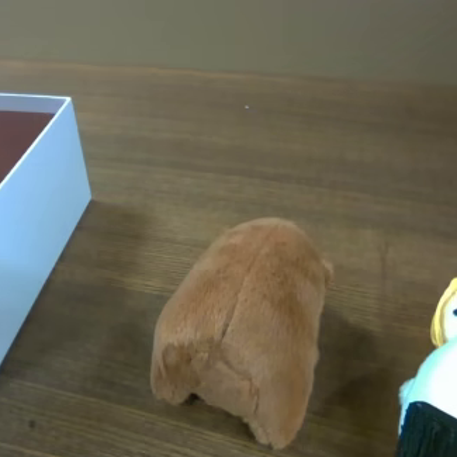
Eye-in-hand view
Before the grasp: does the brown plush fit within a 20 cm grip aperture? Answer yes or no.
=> yes
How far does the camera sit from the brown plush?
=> 19.6 cm
